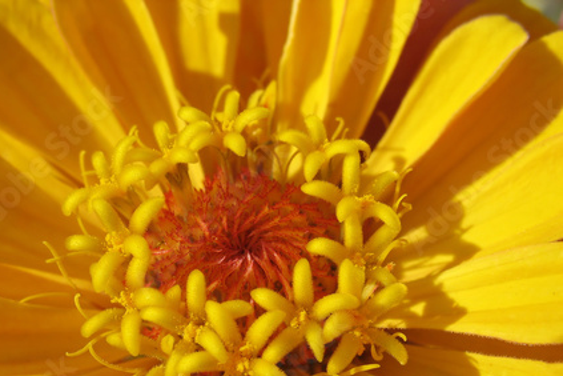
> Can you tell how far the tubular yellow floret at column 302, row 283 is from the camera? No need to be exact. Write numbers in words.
Seven centimetres.
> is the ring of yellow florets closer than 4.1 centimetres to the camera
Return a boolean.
False
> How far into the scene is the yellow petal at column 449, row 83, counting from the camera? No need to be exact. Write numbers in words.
Eight centimetres.
